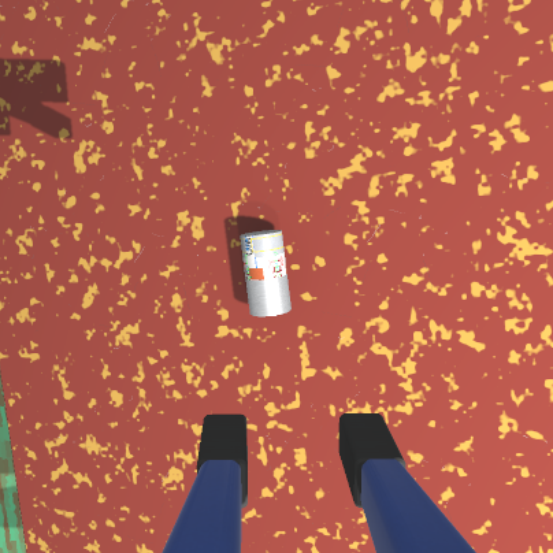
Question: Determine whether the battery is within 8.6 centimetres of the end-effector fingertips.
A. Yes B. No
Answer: B

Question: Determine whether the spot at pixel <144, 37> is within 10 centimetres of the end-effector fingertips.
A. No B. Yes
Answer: A

